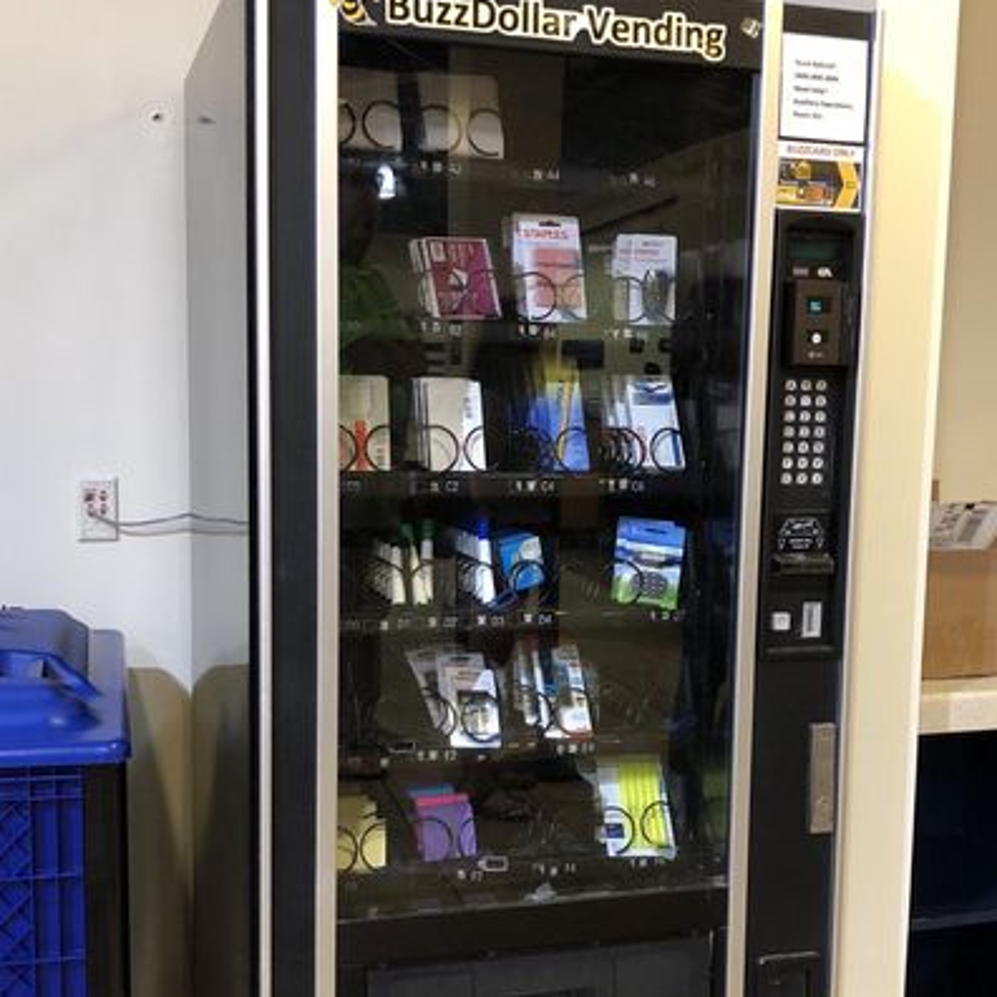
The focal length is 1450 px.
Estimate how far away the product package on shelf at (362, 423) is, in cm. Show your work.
Edges: (363, 375), (365, 472)
True span ≈ 13.8 cm
Span in the image = √((365 − 363)² + (472 − 375)²) = 97 px
Depth = focal length × true span / span in the image = 1450 × 13.8 / 97 = 206.3 cm
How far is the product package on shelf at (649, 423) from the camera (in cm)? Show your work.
Edges: (644, 375), (644, 470)
True span ≈ 14.6 cm
Span in the image = 470 − 375 = 95 px
Depth = focal length × true span / span in the image = 1450 × 14.6 / 95 = 222.8 cm
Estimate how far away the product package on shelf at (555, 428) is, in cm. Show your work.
Edges: (550, 373), (562, 471)
True span ≈ 15.0 cm
Span in the image = √((562 − 550)² + (471 − 373)²) = 99 px
Depth = focal length × true span / span in the image = 1450 × 15.0 / 99 = 219.7 cm
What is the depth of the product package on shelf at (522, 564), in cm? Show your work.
Edges: (517, 532), (517, 596)
True span ≈ 9.8 cm
Span in the image = 596 − 532 = 64 px
Depth = focal length × true span / span in the image = 1450 × 9.8 / 64 = 222.0 cm
